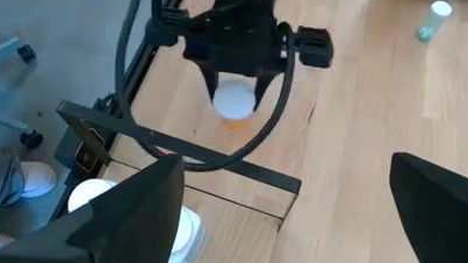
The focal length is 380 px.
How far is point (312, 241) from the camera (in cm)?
42.8
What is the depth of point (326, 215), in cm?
44.2
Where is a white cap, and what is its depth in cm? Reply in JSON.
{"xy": [235, 93], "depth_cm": 40.6}
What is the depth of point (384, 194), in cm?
45.6
